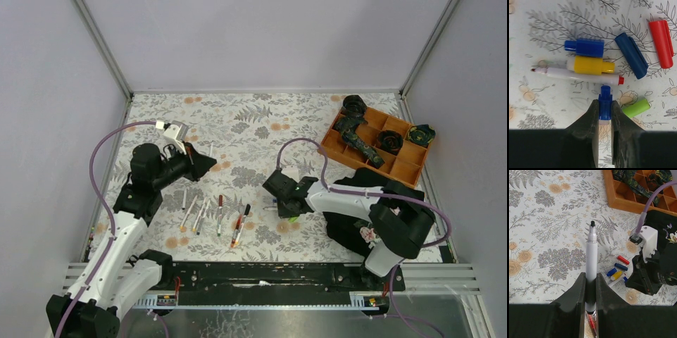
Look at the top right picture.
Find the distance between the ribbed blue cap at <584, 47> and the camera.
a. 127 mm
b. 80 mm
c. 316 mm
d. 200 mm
a
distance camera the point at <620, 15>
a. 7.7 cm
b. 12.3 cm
b
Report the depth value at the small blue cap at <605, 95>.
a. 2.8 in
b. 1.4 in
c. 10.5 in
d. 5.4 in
d
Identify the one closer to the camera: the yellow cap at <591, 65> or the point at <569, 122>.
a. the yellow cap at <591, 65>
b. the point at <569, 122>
a
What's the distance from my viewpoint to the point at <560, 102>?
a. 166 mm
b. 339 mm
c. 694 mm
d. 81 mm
a
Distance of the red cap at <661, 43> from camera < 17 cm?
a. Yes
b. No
a
